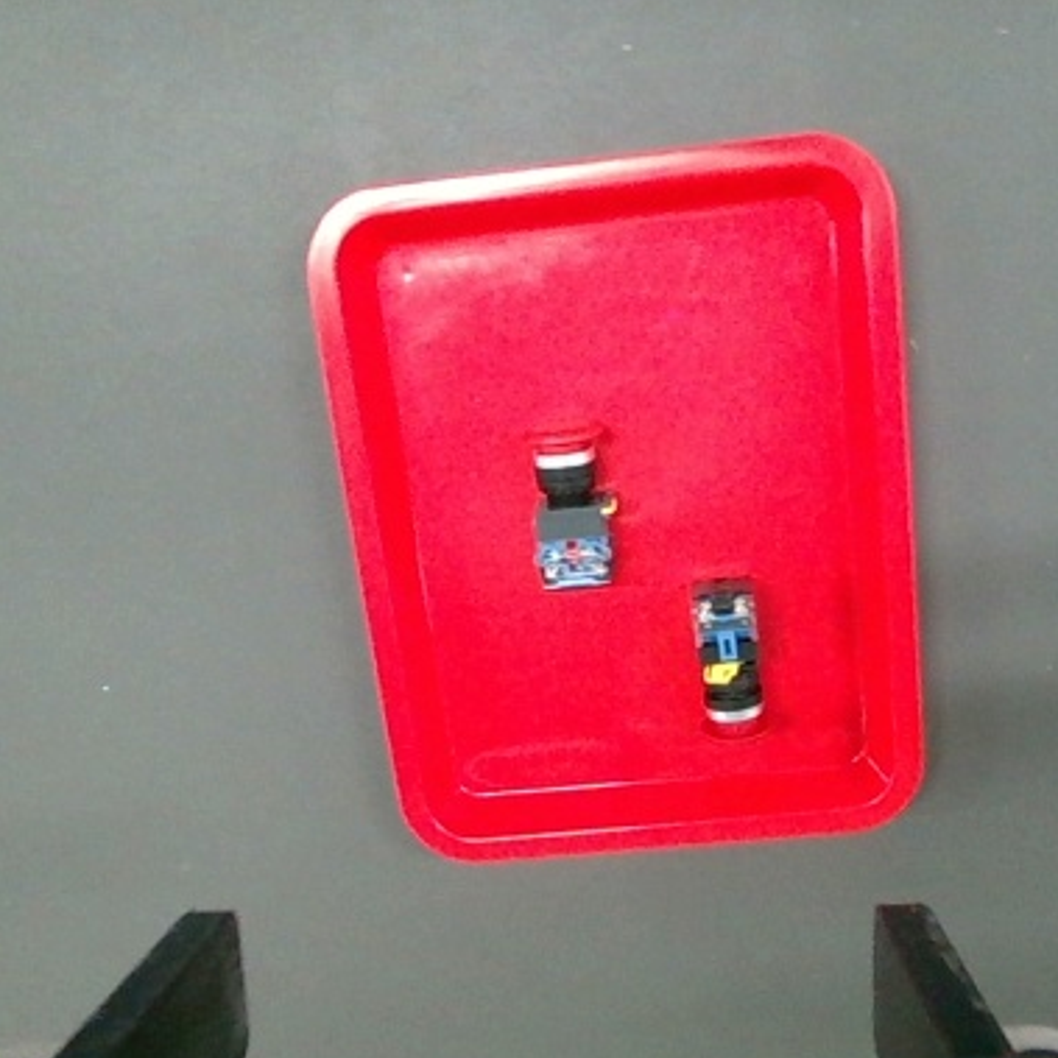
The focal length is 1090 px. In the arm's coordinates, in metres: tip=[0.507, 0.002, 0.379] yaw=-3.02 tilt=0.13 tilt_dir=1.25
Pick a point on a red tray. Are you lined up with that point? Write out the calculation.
Red tray: pixel (682, 305)
Spot straight below the gripper: (653, 537)
Gap right in the picture ~ 0.015 m
Gap up in the picture ~ 0.112 m
Picture right, in the arm's axes = (cos(yaw), sin(yaw)) = (cos(-3.02), sin(-3.02)) = (-0.993, -0.121)
Picture up, in the arm's axes = (-sin(yaw), cos(yaw)) = (0.121, -0.993)
Move = gap right * picture right + gap up * picture up = 0.015 * (-0.993, -0.121) + 0.112 * (0.121, -0.993) = (-0.001, -0.113) m
Target = tip + move = (0.507, 0.002) + (-0.001, -0.113) = (0.506, -0.111) m
Length of the move = sqrt((-0.001)**2 + (-0.113)**2) = 0.113 m
Lined up (within 0.02 m)? 0.113 >= 0.02, so no
